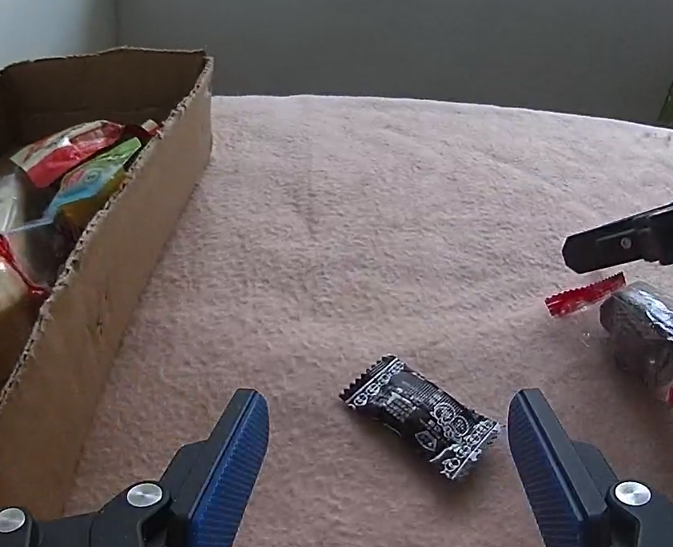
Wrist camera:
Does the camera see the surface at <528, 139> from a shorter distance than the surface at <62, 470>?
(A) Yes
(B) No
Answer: B
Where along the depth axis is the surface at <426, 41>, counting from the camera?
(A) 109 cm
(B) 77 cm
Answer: B
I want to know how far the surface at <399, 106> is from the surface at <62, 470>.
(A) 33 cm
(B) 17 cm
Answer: A
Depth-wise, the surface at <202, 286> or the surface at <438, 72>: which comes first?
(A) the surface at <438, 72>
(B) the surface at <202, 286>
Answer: B
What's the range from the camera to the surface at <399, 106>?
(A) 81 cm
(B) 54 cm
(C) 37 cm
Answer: C
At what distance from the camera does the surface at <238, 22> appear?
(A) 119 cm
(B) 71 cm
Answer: B
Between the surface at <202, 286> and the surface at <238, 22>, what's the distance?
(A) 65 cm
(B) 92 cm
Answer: A
